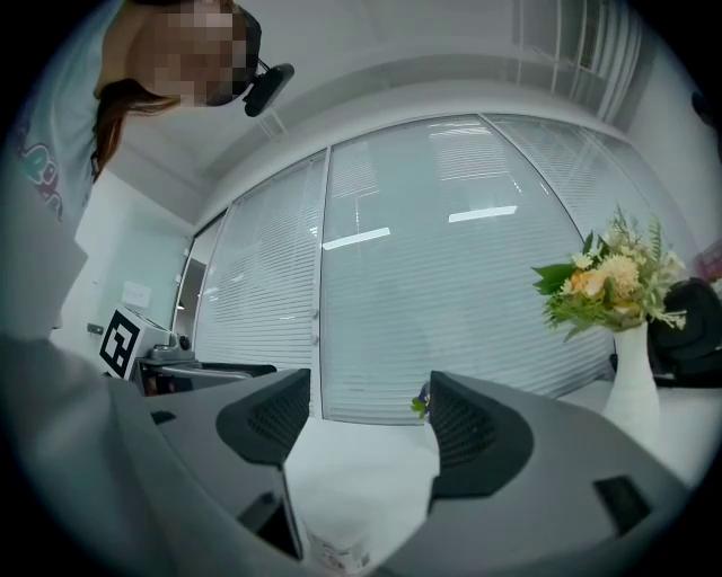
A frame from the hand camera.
What's the distance to the point at (326, 416) from the camera position? Tell me briefly. -> Around 19 inches.
How far from the camera would you say the point at (372, 320) is? Answer in a sentence. -> The camera is 22 inches from the point at (372, 320).
please estimate depth for the point at (484, 335)
Tell me briefly. -> Around 17 inches.
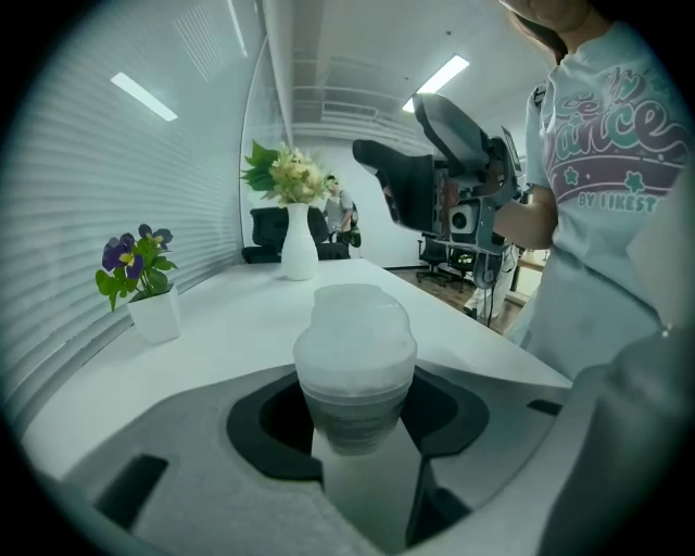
What's the distance to the point at (227, 282) from the camera position? Tell me briefly. -> Around 16 inches.
How far from the camera would you say the point at (212, 374) is? Answer in a sentence. -> The camera is 5 inches from the point at (212, 374).
please estimate depth for the point at (340, 253)
Tell me briefly. -> Around 30 inches.
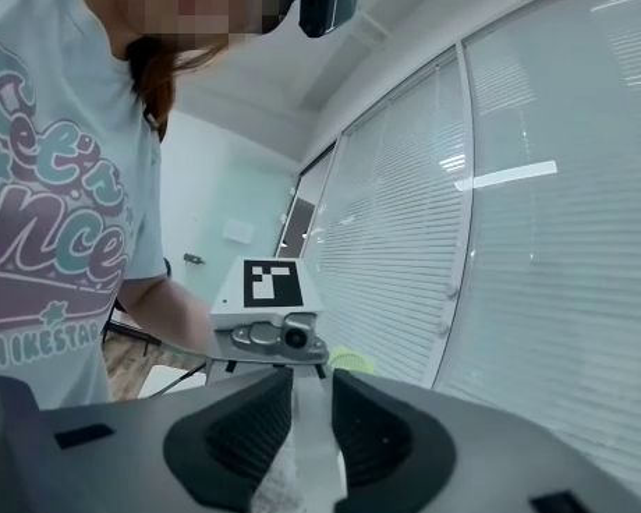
What's the distance to the point at (291, 84) from the camera position? Tell me briefly. -> Around 88 inches.
How far from the camera would you say the point at (243, 167) is? Answer in a sentence. -> The camera is 86 inches from the point at (243, 167).
please estimate depth for the point at (296, 222)
Tell me briefly. -> Around 91 inches.
